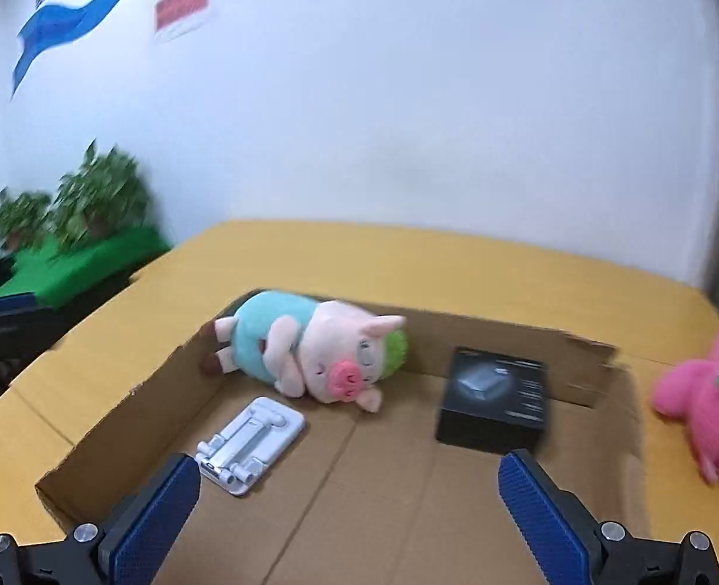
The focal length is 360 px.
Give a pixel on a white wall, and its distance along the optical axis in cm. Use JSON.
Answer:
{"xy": [406, 115], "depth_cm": 72.5}

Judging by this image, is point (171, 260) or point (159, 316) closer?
point (159, 316)

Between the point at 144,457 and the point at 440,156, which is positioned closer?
the point at 144,457

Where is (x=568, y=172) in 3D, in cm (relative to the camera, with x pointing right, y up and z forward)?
(44.6, 27.2, 65.6)

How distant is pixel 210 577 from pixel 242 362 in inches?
8.39

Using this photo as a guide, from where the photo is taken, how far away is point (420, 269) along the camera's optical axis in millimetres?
640

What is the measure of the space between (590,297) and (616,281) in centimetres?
13.3

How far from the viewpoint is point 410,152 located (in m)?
0.765

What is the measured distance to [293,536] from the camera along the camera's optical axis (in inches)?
8.98

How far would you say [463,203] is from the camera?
781 millimetres

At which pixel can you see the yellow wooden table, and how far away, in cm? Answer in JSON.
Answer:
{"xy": [465, 257], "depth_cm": 68.8}

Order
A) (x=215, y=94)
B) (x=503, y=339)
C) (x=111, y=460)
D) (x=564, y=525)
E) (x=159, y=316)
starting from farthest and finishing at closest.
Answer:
(x=215, y=94), (x=159, y=316), (x=503, y=339), (x=111, y=460), (x=564, y=525)

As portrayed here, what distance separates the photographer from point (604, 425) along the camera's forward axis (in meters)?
0.281

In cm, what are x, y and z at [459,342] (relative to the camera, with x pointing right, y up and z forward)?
(10.4, -5.0, 36.4)

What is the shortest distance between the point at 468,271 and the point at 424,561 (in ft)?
1.663

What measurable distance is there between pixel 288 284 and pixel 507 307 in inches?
14.16

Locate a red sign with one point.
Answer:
(182,7)

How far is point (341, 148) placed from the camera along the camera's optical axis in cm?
80.9

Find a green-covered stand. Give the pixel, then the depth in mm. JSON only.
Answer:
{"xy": [111, 262], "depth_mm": 952}

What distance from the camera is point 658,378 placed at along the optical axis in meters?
0.359

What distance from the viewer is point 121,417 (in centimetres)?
25.1
